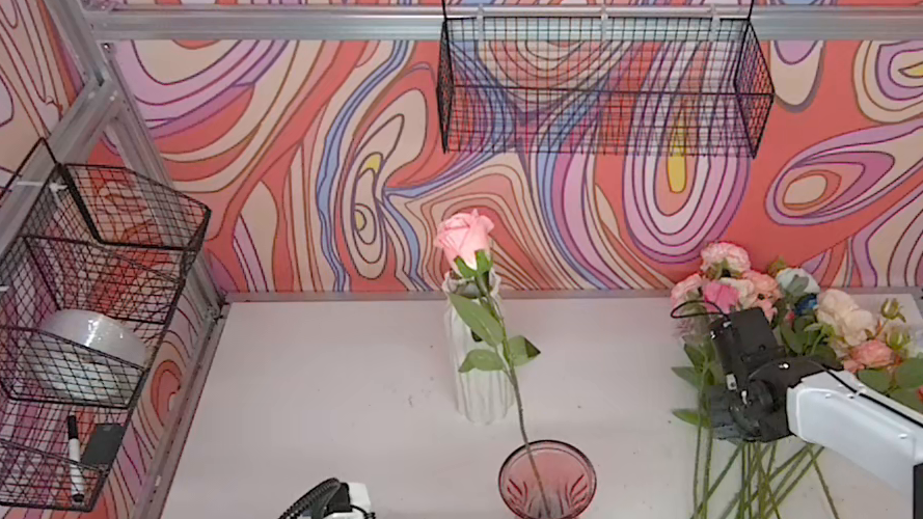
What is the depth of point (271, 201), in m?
1.137
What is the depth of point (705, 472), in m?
1.005
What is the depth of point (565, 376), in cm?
112.9
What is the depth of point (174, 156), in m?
1.067
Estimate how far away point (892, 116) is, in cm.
106.0
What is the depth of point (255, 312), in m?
1.267
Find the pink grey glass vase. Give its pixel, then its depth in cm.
(546, 487), 82.0 cm
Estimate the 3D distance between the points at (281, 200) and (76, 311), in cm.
43.3
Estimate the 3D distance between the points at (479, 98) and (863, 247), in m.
0.663
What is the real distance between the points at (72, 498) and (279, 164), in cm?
57.0
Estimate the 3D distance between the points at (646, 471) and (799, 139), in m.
0.520
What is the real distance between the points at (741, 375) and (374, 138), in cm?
61.2
